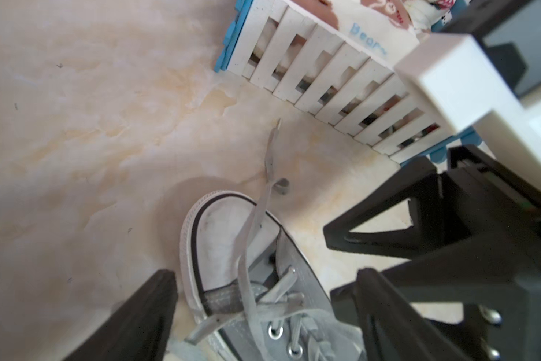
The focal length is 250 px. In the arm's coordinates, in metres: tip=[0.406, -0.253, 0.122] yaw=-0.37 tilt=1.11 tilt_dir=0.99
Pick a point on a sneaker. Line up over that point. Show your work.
Sneaker: at (258, 301)
Where the gripper would land: (214, 298)
Offset right in the image ≈ 0.027 m
Offset up in the image ≈ -0.001 m
Image right, in the arm's axes = (cos(yaw), sin(yaw)) = (cos(-0.37), sin(-0.37)) = (0.932, -0.362)
Image up, in the arm's axes = (-sin(yaw), cos(yaw)) = (0.362, 0.932)
Move = offset right × image right + offset up × image up = 0.027 × (0.932, -0.362) + (-0.001) × (0.362, 0.932) = (0.025, -0.011) m
New position = tip + move = (0.406, -0.253) + (0.025, -0.011) = (0.431, -0.264) m
Distance to move = √(0.025² + (-0.011)²) = 0.027 m
Lined up already (within 0.02 m)? 0.027 ≥ 0.02, so no
